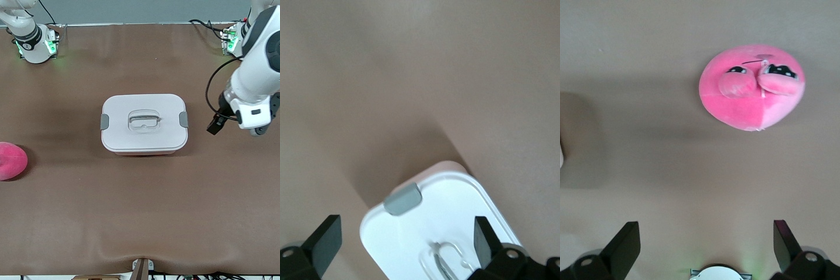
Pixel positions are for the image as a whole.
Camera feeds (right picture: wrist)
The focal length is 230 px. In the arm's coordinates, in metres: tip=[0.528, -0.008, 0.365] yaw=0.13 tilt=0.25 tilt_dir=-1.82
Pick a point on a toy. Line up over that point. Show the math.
Toy: pixel (751, 87)
Where the gripper would land: (728, 123)
Error right in the image ≈ 0.036 m
Error up in the image ≈ 0.076 m
Image right, in the arm's axes = (cos(yaw), sin(yaw)) = (cos(0.13), sin(0.13)) = (0.992, 0.130)
Image up, in the arm's axes = (-sin(yaw), cos(yaw)) = (-0.130, 0.992)
Move = error right × image right + error up × image up = 0.036 × (0.992, 0.130) + 0.076 × (-0.130, 0.992) = (0.026, 0.080) m
Goal = tip + move = (0.528, -0.008) + (0.026, 0.080) = (0.554, 0.072) m
Length of the move = √(0.026² + 0.080²) = 0.084 m
Lined up already (within 0.02 m)? 0.084 ≥ 0.02, so no
